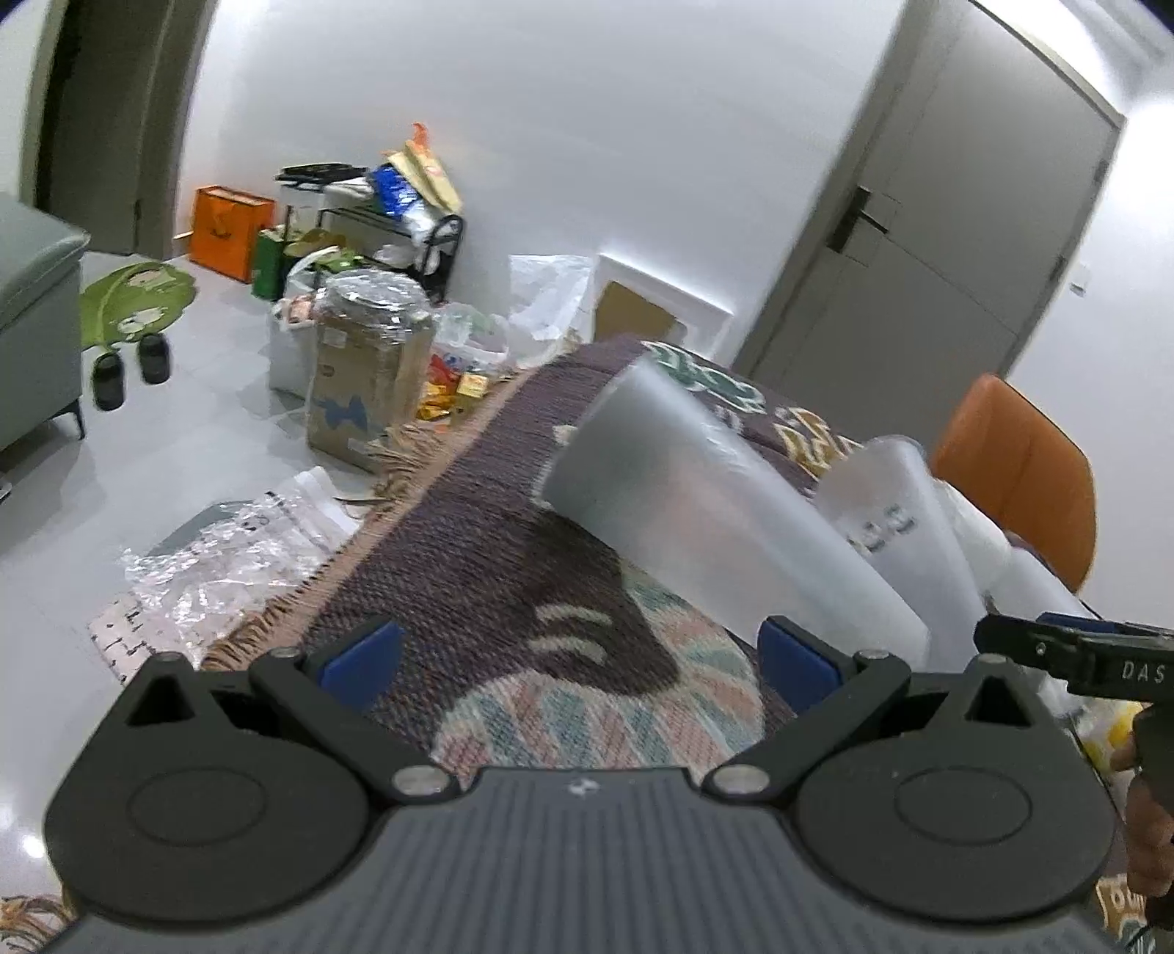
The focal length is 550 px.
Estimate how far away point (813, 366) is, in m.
1.585
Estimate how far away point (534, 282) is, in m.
1.472
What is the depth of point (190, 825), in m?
0.040
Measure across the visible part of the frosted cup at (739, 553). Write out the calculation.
Actual size ≈ 6.6 cm
Edges: (694, 606), (795, 490)
Size in the image = √((795 - 694)² + (606 - 490)²) = 154 px
